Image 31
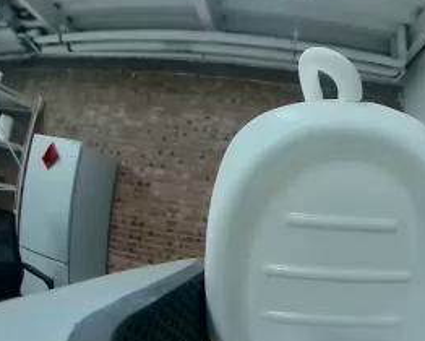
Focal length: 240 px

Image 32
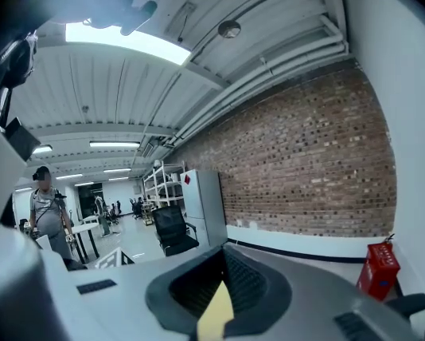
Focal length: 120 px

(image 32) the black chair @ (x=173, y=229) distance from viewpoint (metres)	1.70
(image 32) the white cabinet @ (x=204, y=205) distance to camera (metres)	1.91
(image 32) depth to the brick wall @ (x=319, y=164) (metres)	1.10
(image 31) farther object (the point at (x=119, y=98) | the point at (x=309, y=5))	point at (x=119, y=98)
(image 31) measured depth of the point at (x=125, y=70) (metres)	2.53
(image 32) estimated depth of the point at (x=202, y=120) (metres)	2.26
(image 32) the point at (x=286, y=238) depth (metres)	1.36
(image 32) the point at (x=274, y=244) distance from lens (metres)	1.48
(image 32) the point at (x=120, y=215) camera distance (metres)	4.22
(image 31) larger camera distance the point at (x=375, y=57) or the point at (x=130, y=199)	point at (x=130, y=199)
